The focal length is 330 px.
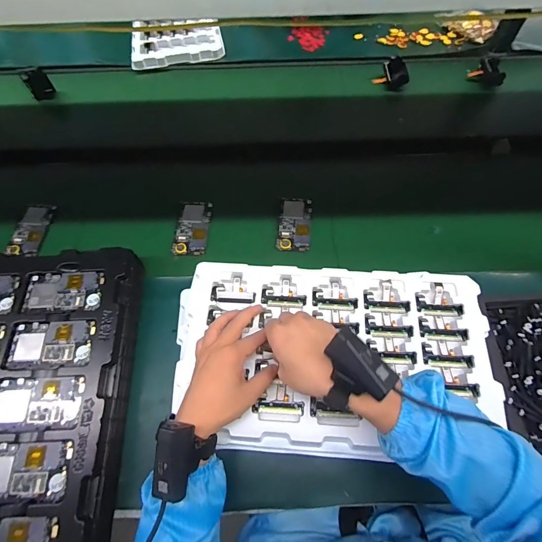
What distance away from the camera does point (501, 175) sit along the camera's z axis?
73.0 centimetres

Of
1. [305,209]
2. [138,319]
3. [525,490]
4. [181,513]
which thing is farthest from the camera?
[305,209]

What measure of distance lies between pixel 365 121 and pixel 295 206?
312 mm

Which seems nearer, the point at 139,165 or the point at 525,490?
the point at 525,490

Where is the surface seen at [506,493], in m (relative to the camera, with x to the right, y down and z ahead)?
(0.210, 0.198, 0.292)

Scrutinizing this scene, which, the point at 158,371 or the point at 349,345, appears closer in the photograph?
the point at 349,345

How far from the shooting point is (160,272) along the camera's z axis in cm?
60.1

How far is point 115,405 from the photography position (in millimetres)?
475

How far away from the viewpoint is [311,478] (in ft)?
1.508

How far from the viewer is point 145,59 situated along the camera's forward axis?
864mm

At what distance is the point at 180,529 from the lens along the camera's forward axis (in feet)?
1.118

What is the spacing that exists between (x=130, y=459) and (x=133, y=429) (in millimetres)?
40

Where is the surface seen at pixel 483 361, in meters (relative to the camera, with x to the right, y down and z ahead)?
(0.288, 0.123, 0.443)

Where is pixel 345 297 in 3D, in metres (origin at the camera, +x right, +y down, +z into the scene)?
(0.113, 0.040, 0.497)

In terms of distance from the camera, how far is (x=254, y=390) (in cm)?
41.1

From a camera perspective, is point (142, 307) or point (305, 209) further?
point (305, 209)

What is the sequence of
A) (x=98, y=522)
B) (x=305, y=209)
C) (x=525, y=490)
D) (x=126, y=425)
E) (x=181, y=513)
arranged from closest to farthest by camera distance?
(x=525, y=490) → (x=181, y=513) → (x=98, y=522) → (x=126, y=425) → (x=305, y=209)

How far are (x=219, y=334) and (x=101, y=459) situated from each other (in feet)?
0.739

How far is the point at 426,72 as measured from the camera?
0.828 m

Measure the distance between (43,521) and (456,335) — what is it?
0.594 meters

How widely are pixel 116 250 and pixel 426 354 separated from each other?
1.676 feet

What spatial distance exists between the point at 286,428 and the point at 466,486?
0.653 ft

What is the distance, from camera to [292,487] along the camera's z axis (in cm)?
45.5
